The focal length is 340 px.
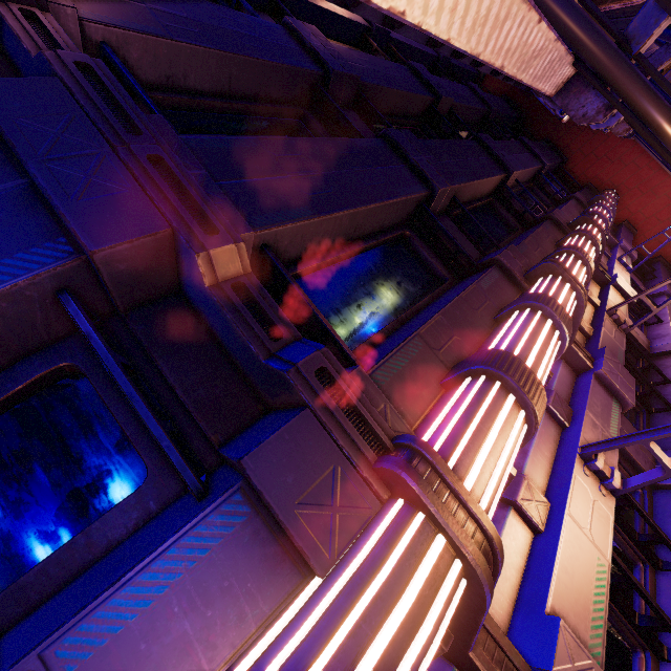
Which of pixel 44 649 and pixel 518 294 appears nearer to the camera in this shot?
pixel 44 649

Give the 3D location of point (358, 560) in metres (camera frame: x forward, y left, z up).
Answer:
(1.73, -0.12, -1.16)

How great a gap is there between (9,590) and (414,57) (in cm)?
1634

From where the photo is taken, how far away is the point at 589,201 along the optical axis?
12602mm

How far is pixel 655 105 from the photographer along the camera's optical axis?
1.94 meters

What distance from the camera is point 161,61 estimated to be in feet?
13.9

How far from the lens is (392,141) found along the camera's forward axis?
6012mm

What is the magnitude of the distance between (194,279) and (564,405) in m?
5.17

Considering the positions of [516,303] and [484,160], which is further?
[484,160]

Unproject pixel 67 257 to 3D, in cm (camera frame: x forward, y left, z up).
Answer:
(208, 166, 48)

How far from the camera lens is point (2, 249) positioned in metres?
1.99

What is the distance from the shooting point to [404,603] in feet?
5.38

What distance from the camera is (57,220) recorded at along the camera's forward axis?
7.01 ft

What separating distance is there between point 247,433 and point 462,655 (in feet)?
6.94

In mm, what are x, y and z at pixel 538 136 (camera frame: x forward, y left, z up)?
(16750, -10129, 9919)

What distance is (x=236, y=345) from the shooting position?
2430 mm

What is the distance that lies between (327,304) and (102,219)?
2.55 metres

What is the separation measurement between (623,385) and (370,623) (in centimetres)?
600

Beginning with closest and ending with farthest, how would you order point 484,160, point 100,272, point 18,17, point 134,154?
point 100,272 → point 134,154 → point 18,17 → point 484,160

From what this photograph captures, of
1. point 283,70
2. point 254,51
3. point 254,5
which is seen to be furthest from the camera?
point 254,5

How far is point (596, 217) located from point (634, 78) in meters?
9.89

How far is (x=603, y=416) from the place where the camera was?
16.0 ft

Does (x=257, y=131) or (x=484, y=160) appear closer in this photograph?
(x=257, y=131)
